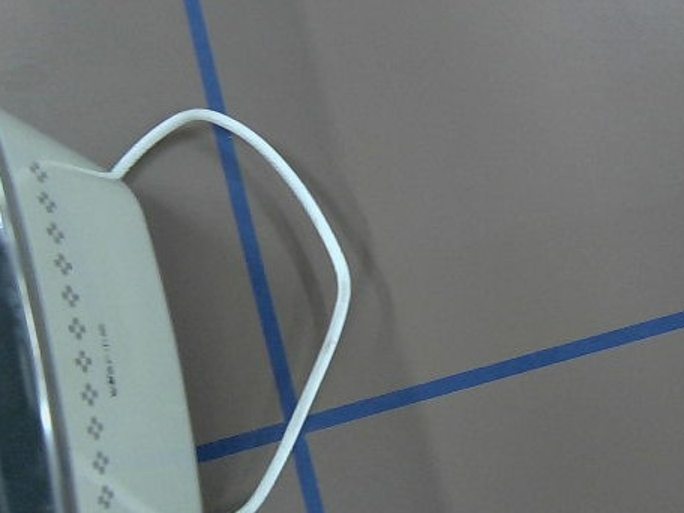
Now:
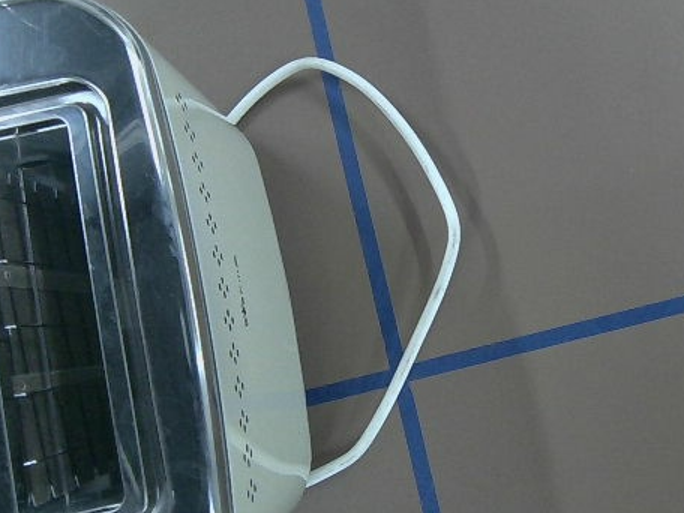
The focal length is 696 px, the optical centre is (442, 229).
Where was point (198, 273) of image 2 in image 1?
[49, 353]
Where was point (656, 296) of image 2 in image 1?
[546, 341]
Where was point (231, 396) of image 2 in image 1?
[89, 475]
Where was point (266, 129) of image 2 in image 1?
[155, 180]
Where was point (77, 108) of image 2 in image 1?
out of view
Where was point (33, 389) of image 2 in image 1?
out of view
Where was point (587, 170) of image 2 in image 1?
[478, 218]
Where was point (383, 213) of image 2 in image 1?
[276, 264]
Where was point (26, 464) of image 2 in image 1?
out of view
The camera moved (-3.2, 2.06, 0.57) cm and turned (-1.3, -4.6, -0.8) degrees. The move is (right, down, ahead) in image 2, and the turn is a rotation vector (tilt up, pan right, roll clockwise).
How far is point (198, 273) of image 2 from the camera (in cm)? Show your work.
Match in image 1: (49, 353)
Lens distortion: small
Corrected for the turn = (49, 353) rotated by (1.3, 4.6, 0.8) degrees = (119, 327)
Shift in x = 119 - 198 = -79 px
Pixels from centre = 119 - 442 = -323 px
Depth = (focal length · move right - pixels from centre · move ahead) / shift = (696 · (-3.2) - (-323) · 0.57) / (-79) = (-2227.2 - (-184.11)) / (-79) = -2043.09 / (-79) = 25.9 cm
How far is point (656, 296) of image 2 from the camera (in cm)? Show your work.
Match in image 1: (546, 341)
Lens distortion: small
Corrected for the turn = (546, 341) rotated by (1.3, 4.6, 0.8) degrees = (602, 328)
Shift in x = 602 - 656 = -54 px
Pixels from centre = 602 - 442 = 160 px
Depth = (focal length · move right - pixels from centre · move ahead) / shift = (696 · (-3.2) - 160 · 0.57) / (-54) = (-2227.2 - 91.2) / (-54) = -2318.4 / (-54) = 42.9 cm
